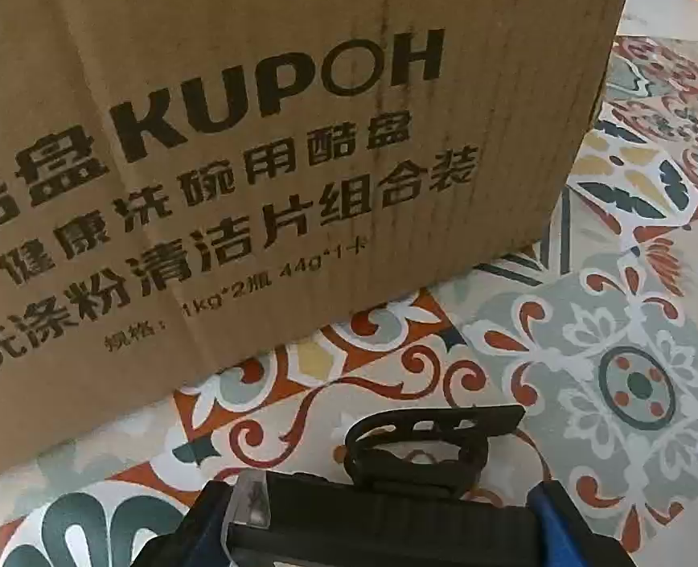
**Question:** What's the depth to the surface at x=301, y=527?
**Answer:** about 0.096 meters

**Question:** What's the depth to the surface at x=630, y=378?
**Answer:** about 0.147 meters

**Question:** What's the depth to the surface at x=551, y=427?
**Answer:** about 0.137 meters

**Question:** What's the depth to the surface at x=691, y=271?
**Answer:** about 0.179 meters

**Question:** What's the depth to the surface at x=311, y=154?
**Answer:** about 0.102 meters

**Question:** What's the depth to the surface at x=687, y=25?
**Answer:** about 0.439 meters

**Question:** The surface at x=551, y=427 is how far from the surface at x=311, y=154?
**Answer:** about 0.105 meters

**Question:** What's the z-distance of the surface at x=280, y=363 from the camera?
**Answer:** about 0.154 meters

